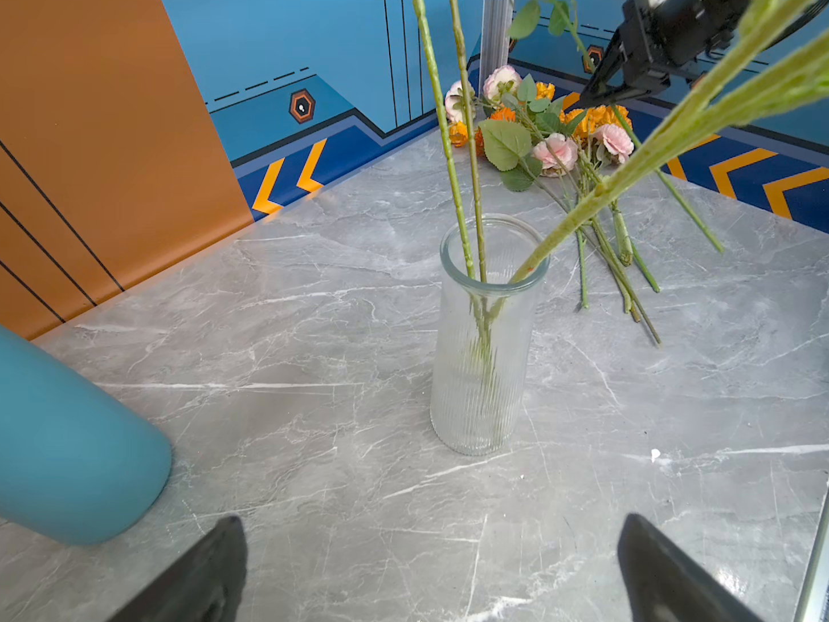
Taken left-right from the claw, the tall blue vase is located 253 mm to the left.
Ignoring sideways offset, the tall blue vase is ahead of the fingertips along the approach axis by 121 mm.
